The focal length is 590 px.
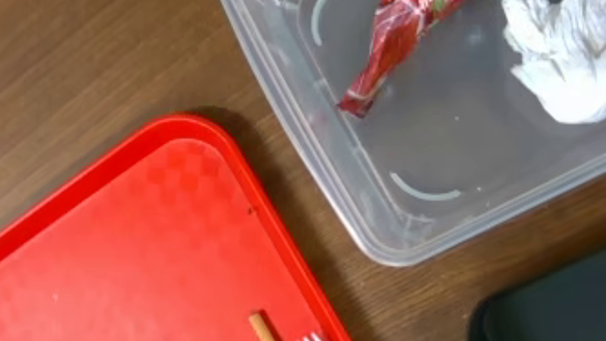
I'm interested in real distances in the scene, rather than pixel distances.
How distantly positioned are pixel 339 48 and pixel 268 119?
62mm

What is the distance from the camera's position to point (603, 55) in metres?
0.29

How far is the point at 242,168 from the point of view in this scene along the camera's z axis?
1.190 ft

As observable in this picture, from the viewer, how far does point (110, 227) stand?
39.9 cm

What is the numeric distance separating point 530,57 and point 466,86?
1.64 inches

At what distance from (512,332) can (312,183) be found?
0.462 feet

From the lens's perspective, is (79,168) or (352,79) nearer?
(352,79)

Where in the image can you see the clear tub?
(403,219)

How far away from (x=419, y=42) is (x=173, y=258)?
0.672 ft

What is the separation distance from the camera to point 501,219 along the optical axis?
322 mm

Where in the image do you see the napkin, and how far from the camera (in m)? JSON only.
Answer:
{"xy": [588, 13], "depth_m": 0.303}

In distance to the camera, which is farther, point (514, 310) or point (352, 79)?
point (352, 79)

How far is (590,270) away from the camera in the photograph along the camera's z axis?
0.33 m

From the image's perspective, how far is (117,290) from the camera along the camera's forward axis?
39.5 cm

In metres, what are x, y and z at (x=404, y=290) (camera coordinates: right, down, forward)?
(0.059, 0.071, 0.350)

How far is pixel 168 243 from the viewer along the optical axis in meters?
0.39

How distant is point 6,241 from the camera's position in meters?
0.41

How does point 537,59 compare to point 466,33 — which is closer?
point 537,59

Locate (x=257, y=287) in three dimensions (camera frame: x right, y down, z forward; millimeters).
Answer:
(-29, 74, 370)
